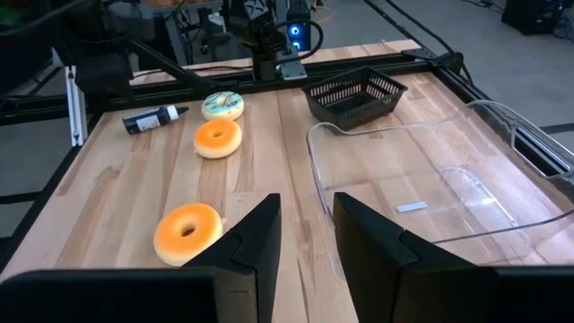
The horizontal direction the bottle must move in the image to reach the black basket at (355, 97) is right.
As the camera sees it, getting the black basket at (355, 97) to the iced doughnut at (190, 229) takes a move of 257mm to the left, 210mm down and 221mm back.
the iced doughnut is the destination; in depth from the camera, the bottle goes closer
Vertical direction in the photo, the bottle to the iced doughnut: down.
